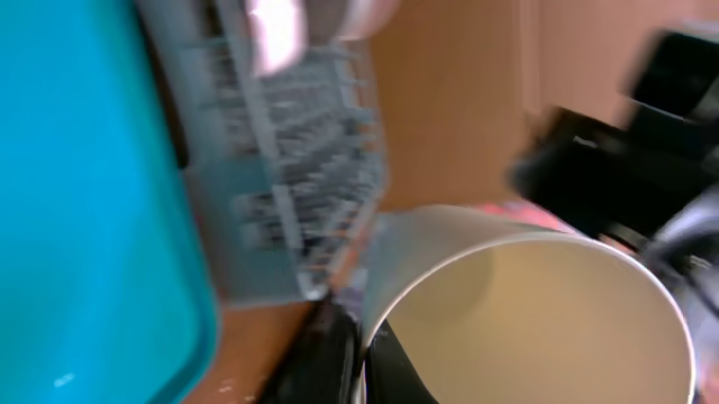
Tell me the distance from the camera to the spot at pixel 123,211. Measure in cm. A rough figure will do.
Roughly 29 centimetres.
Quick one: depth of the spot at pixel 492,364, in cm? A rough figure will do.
The depth is 12 centimetres.
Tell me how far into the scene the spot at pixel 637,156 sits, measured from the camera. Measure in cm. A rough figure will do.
It's 22 centimetres away.
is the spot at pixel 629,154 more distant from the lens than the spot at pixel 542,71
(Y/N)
N
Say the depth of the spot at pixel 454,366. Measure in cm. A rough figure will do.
Estimated at 12 centimetres.
